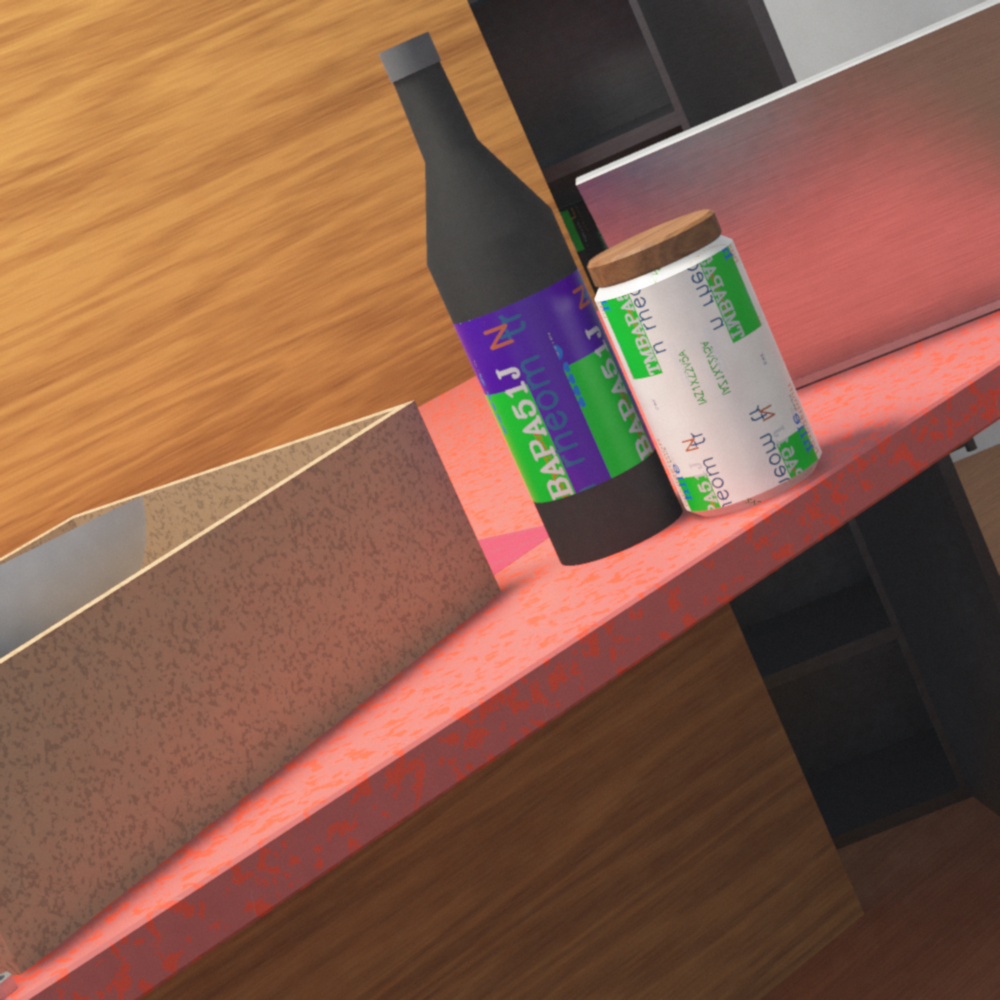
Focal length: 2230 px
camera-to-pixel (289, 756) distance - 1.11 metres
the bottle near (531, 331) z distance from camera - 1.21 metres
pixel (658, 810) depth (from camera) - 2.32 metres
